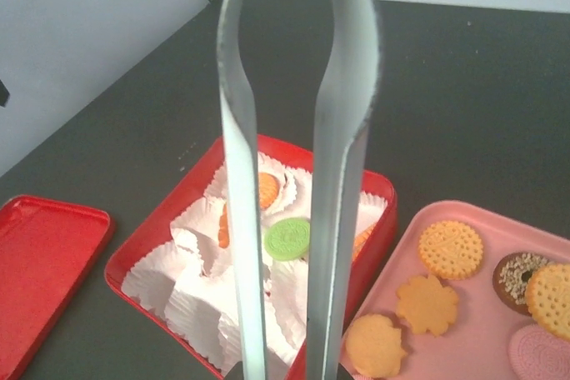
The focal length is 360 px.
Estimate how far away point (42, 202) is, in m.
0.452
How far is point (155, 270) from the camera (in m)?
0.327
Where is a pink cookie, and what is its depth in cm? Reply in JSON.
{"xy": [547, 358], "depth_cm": 22.2}
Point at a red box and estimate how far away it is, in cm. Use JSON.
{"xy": [152, 234], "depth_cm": 32.5}
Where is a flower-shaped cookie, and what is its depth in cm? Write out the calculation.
Pixel: (427, 305)
Edge pixels: (408, 323), (445, 286)
Apparent span = sqrt((445 - 408)**2 + (323 - 286)**2) = 52 px
True span ~ 3.8 cm
Depth = focal length * true span / apparent span = 360 * 3.8 / 52 = 26.3 cm
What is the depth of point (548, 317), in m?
0.219
